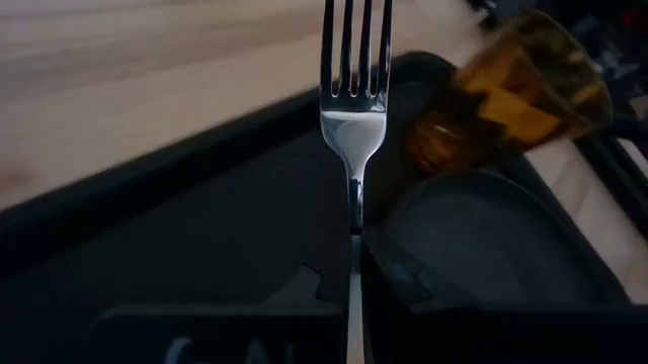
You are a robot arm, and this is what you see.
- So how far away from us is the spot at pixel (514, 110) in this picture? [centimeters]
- 20.0cm
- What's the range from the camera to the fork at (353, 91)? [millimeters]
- 110mm
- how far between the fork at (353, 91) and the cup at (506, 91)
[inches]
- 5.3in
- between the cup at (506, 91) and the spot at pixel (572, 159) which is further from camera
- The spot at pixel (572, 159)
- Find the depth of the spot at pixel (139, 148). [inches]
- 7.2in
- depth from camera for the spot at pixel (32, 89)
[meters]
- 0.167m
